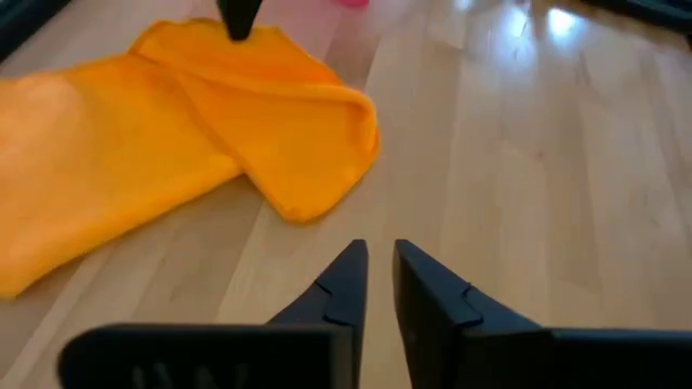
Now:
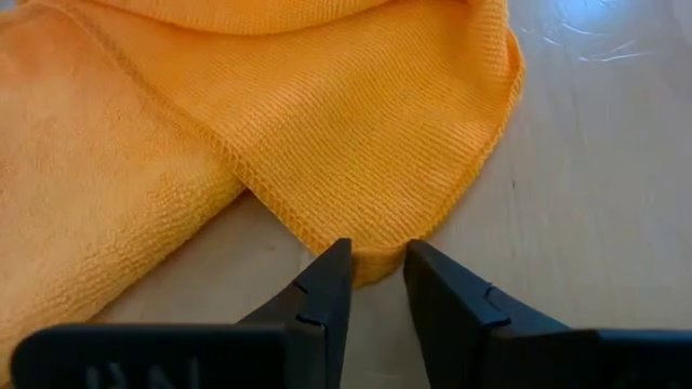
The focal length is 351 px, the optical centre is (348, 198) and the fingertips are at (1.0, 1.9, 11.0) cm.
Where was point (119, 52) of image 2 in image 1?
[186, 94]
